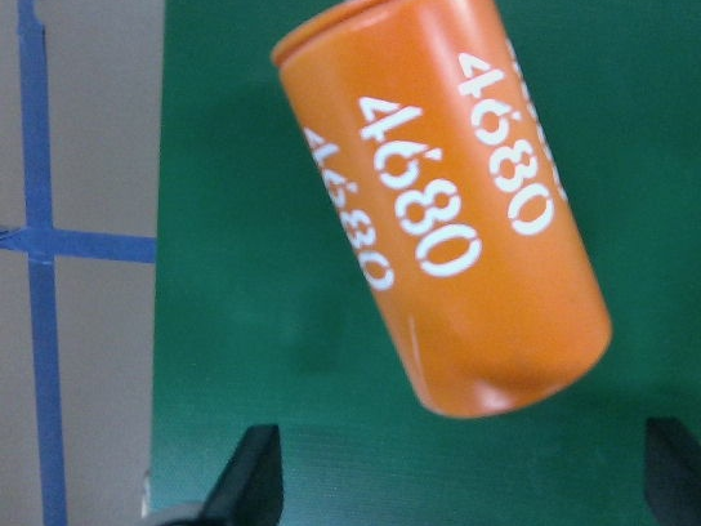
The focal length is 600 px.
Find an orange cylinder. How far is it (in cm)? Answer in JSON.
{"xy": [402, 80], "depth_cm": 11.0}
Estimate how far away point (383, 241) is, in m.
0.12
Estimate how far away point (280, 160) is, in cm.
14.6
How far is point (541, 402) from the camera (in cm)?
15.7
